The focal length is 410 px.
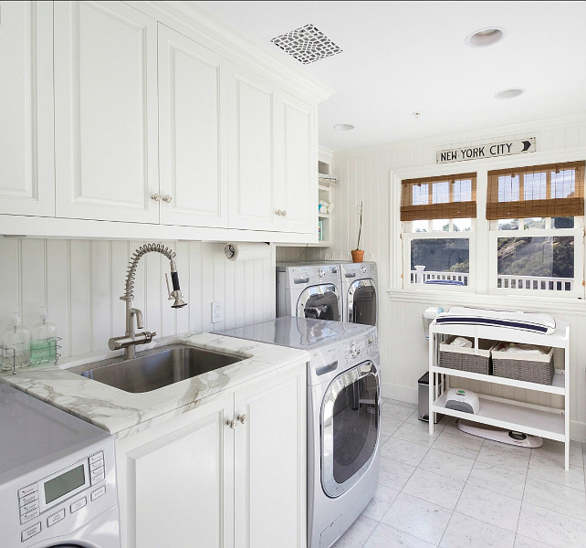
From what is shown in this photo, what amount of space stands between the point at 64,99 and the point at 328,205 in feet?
8.89

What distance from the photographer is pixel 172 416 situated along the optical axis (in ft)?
3.72

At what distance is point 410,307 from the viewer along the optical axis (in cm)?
347

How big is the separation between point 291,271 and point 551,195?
191 cm

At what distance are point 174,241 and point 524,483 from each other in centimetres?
229

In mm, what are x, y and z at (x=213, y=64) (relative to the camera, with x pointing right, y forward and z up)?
(-299, 1552, 785)

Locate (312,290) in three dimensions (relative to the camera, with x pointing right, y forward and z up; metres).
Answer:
(0.13, 2.69, -0.11)

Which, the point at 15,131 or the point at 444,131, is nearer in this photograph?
the point at 15,131

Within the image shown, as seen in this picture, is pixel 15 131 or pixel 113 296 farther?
pixel 113 296

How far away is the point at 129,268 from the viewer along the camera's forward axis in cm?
171

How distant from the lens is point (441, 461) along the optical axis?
2553 millimetres

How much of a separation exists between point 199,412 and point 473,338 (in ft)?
7.98

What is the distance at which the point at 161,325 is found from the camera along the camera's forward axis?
6.18 ft

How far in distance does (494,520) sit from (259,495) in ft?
4.21

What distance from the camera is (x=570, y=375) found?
9.23 ft

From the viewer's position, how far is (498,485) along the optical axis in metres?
2.29

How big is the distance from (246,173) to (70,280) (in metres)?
0.82

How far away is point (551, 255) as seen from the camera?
2.90m

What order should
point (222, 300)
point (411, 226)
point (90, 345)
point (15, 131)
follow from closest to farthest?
point (15, 131), point (90, 345), point (222, 300), point (411, 226)

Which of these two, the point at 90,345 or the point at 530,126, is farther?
the point at 530,126

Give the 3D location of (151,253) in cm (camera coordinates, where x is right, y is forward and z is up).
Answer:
(-62, 183, 9)

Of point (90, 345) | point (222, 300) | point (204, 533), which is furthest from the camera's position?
point (222, 300)

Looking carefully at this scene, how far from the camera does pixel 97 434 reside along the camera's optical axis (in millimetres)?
944
